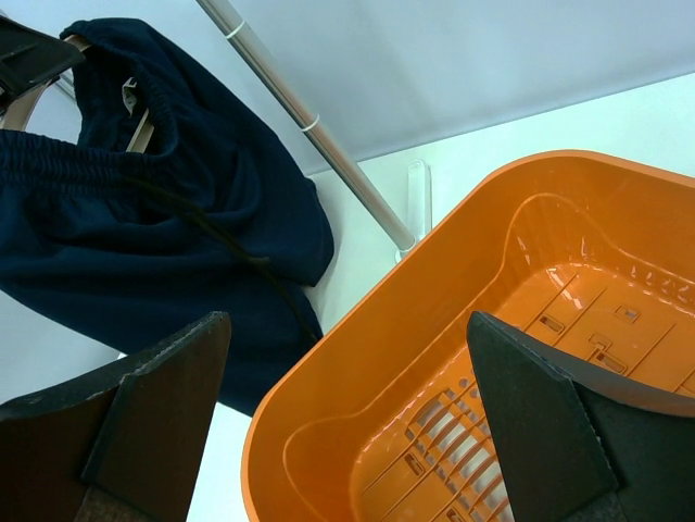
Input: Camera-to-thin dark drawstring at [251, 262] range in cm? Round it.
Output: 49
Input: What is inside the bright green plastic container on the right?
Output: The container is orange, not green, and it looks empty.
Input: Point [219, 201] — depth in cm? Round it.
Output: 52
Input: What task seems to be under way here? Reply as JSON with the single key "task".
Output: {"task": "handling hanging clothing beside a laundry basket"}
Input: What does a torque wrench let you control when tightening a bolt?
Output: It lets you control how much turning force is applied to the bolt.
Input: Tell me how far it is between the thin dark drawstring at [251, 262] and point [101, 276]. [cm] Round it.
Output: 16
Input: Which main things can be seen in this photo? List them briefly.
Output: Navy shorts, hanger, orange basket, metal rail, gripper jaws
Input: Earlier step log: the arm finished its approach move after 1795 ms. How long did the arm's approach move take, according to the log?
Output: 1795 ms
